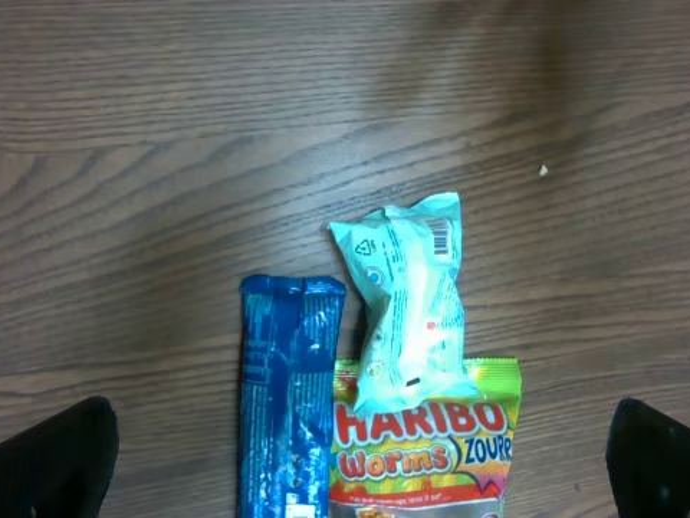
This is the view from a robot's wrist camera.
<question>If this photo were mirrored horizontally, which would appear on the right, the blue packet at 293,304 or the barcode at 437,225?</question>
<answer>the blue packet</answer>
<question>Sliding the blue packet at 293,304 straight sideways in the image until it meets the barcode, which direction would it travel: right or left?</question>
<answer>right</answer>
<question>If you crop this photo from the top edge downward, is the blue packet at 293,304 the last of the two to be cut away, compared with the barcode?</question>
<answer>yes</answer>
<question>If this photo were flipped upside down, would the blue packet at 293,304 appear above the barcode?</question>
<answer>yes</answer>
